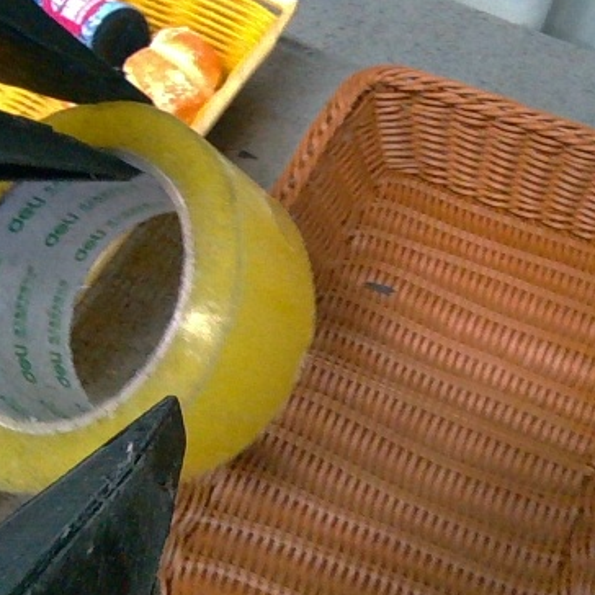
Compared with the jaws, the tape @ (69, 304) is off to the left.
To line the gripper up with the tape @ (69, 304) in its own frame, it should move 12 cm left and 6 cm down.
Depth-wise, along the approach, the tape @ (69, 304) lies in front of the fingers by 11 cm.
